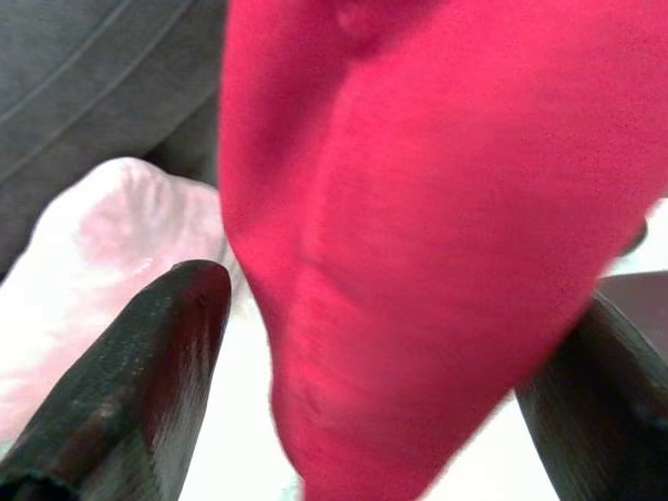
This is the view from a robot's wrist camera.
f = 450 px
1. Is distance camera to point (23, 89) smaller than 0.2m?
no
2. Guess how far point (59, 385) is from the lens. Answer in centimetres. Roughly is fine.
6cm
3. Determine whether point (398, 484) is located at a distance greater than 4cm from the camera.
yes
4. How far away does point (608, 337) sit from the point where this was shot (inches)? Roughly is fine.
3in
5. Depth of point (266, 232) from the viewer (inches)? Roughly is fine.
3in
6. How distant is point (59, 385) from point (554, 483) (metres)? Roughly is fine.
0.08m
